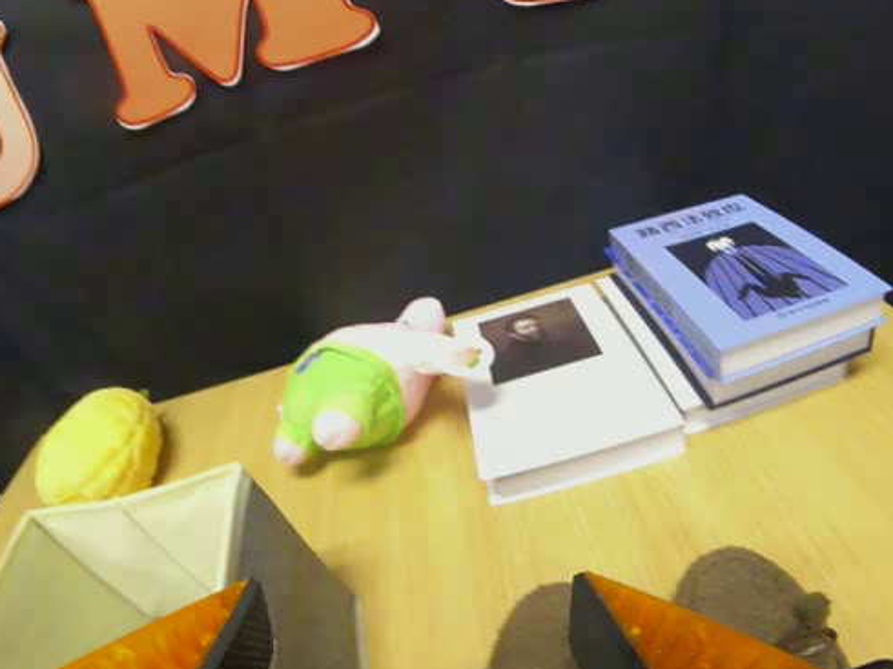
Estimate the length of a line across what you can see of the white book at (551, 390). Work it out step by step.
True size ≈ 16.3 cm
Edges: (468, 415), (650, 361)
Size in the image = √((650 − 468)² + (415 − 361)²) = 190 px
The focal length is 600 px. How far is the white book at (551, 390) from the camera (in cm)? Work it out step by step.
Depth = focal length × true size ÷ size in the image = 600 × 16.3 ÷ 190 = 51.5 cm
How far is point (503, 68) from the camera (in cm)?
66.3
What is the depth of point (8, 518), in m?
0.68
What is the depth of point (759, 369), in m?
0.38
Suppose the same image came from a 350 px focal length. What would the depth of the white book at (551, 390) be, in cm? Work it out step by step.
Depth = focal length × true size ÷ size in the image = 350 × 16.3 ÷ 190 = 30.0 cm
